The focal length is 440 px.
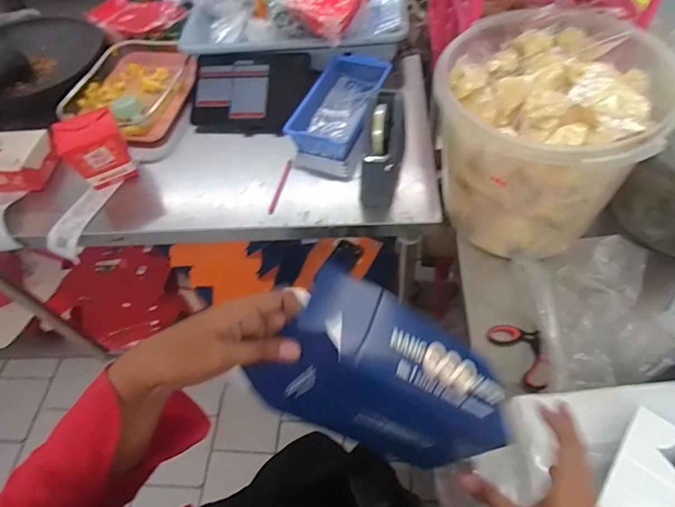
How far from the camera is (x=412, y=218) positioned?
74.7 centimetres

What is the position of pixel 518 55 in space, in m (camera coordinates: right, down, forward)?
(0.250, -0.273, 0.596)

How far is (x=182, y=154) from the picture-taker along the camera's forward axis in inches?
35.26

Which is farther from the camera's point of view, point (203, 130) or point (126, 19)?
point (126, 19)

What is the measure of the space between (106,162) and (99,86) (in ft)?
0.915

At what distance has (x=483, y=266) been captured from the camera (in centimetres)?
70.4

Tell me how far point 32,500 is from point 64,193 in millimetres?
659

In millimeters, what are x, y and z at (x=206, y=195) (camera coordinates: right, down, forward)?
(-245, -109, 836)

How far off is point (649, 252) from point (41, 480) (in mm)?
800

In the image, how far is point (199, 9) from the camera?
99.3cm

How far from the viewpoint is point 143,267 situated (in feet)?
4.019

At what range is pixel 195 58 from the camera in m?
0.964

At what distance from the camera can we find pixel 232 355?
344 millimetres

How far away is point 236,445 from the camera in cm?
133.0

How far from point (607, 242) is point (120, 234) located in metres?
0.784

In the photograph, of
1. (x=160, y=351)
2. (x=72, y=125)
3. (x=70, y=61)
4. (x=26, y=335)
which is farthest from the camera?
(x=26, y=335)

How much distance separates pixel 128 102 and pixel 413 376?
34.66 inches

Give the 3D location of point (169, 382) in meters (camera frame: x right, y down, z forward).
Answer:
(-0.130, 0.100, 0.351)

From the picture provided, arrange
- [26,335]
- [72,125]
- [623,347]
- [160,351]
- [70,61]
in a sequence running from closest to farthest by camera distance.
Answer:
[160,351] < [623,347] < [72,125] < [70,61] < [26,335]

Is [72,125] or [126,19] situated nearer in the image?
[72,125]

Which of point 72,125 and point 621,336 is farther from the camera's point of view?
point 72,125

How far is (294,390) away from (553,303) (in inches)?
16.63

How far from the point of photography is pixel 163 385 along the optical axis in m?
0.357
